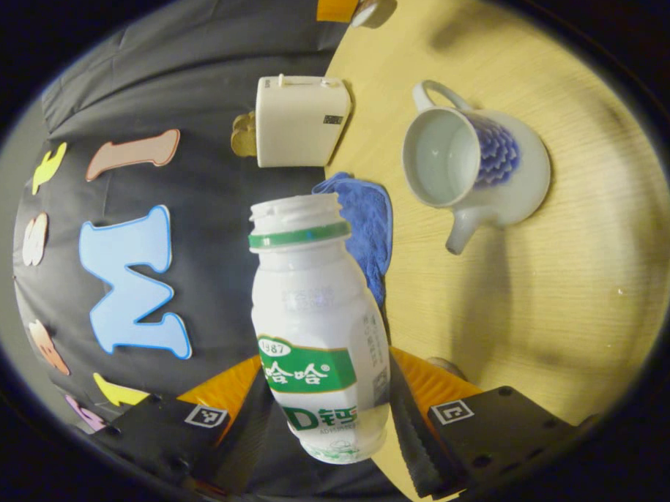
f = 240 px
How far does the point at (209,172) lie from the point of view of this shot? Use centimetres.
36.8 cm.
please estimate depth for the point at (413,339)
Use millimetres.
265 mm.
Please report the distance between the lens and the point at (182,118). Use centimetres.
35.4 cm.
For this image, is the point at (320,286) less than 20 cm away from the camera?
Yes.
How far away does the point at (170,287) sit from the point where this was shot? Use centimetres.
33.4 cm.
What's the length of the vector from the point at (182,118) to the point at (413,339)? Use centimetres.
64.7 cm.
